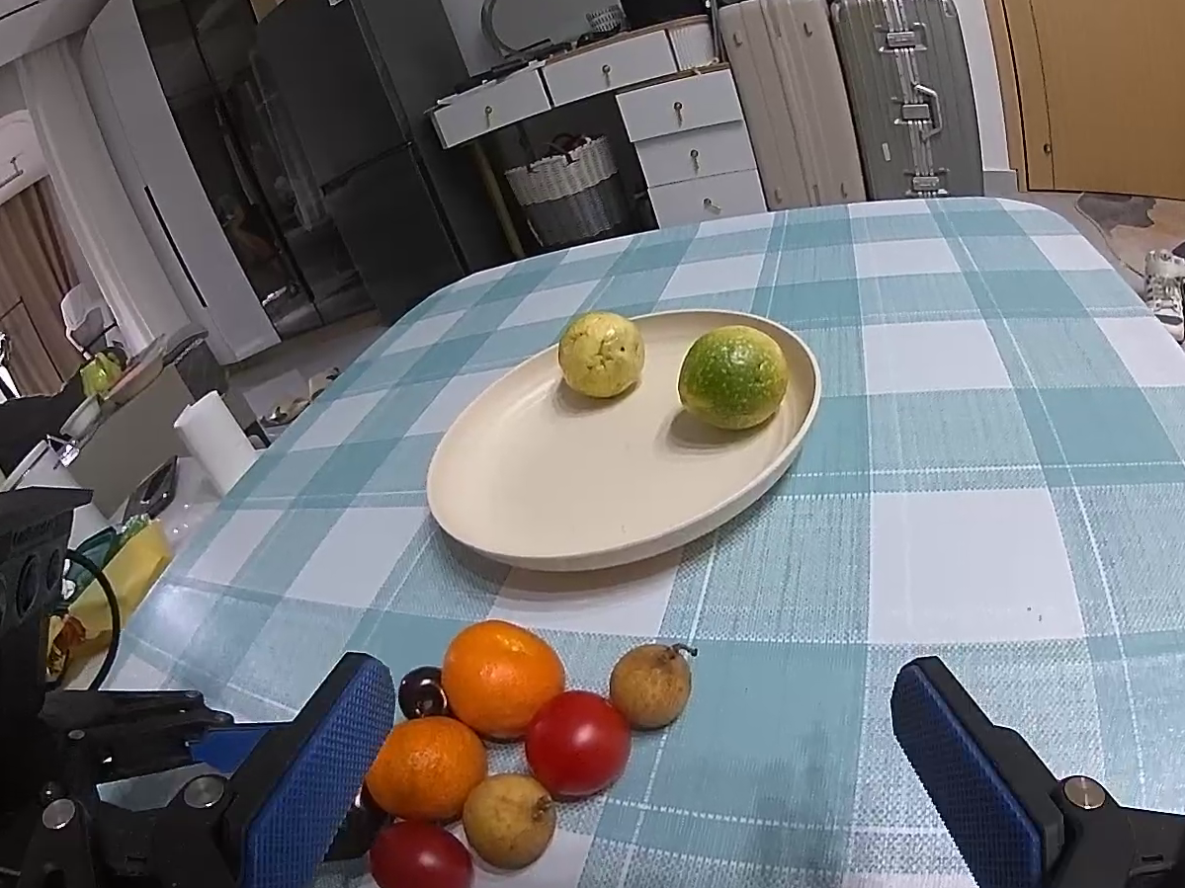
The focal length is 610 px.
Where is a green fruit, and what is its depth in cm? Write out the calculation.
Location: (732, 371)
Edges: (710, 424), (757, 330)
Apparent span = √((757 − 710)² + (424 − 330)²) = 105 px
Actual span ≈ 4.8 cm
Distance from the camera = focal length × actual span ÷ apparent span = 610 × 4.8 ÷ 105 = 27.9 cm
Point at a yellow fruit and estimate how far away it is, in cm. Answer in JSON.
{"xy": [507, 817], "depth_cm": 14.9}
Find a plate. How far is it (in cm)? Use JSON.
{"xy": [541, 478], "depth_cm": 30.5}
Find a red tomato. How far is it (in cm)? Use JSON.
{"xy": [578, 737], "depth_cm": 16.2}
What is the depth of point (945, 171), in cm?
134.3
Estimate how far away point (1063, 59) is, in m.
1.273
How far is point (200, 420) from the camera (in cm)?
59.4
